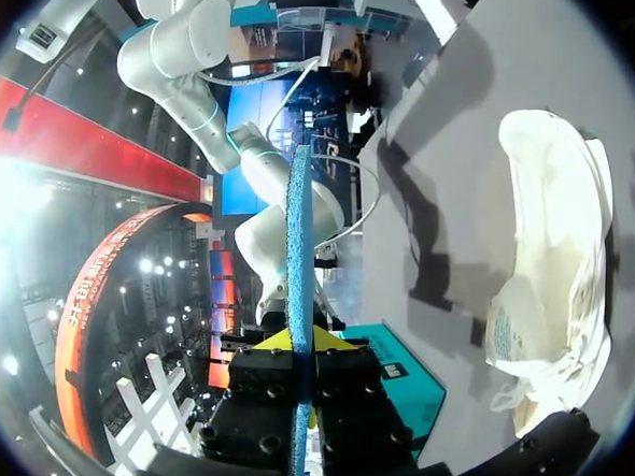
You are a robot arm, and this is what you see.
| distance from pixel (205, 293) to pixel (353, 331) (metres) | 7.7 |
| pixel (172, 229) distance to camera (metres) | 5.8 |
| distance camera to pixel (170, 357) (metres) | 5.0 |
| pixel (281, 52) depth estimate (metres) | 4.0 |
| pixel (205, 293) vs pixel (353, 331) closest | pixel (353, 331) |
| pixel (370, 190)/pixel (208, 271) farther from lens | pixel (208, 271) |
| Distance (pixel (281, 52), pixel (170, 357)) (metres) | 8.7 |
